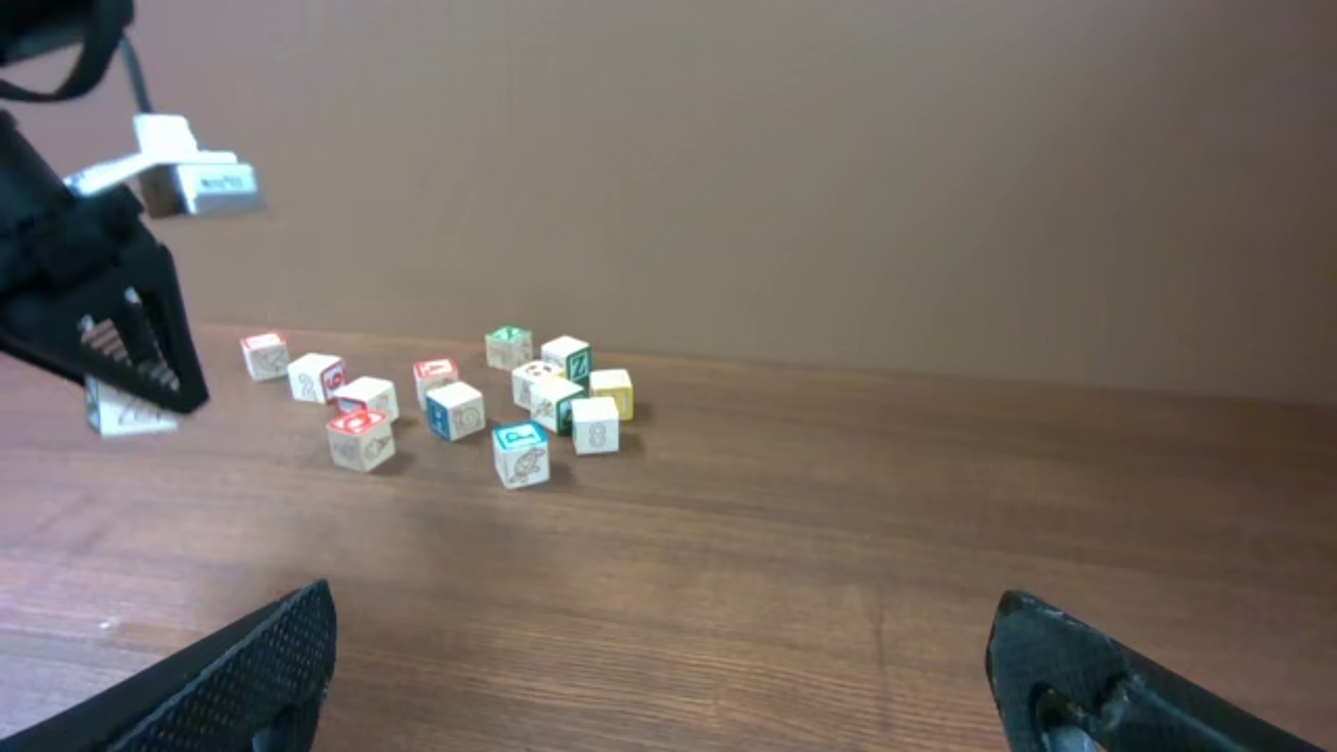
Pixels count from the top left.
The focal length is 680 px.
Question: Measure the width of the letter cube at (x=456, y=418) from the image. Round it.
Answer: 4 centimeters

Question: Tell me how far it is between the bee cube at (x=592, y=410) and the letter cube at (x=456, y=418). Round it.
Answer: 10 centimeters

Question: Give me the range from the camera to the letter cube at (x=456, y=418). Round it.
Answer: 48 centimeters

